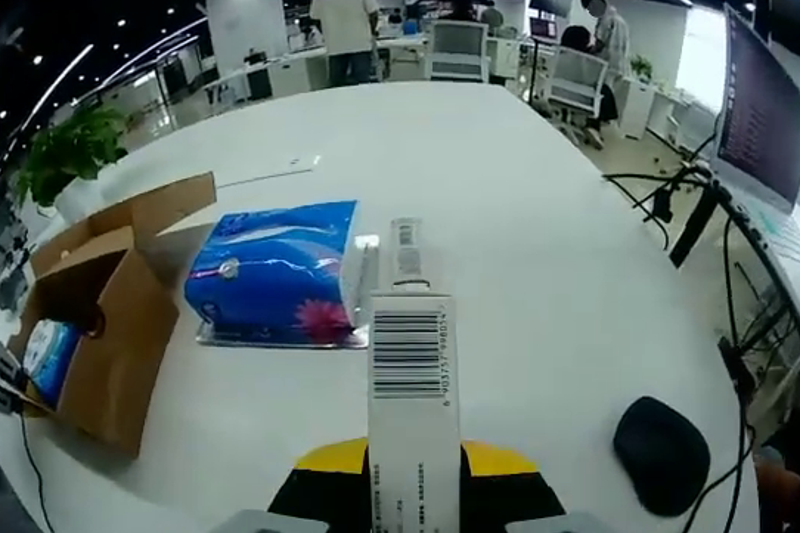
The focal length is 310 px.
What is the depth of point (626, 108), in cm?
227.4
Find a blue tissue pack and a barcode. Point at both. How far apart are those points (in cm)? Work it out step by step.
Blue tissue pack: pixel (272, 278), depth ≈ 19.5 cm
Barcode: pixel (406, 356), depth ≈ 9.7 cm
Gap across the image ≈ 9.6 cm
Depth gap = 19.5 − 9.7 = 9.8 cm
Distance = √(gap across the image² + depth gap²) = √(9.6² + 9.8²) = 13.7 cm
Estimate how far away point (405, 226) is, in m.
0.257
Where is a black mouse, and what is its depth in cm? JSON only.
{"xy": [645, 436], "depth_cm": 15.0}
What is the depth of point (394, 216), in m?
0.319
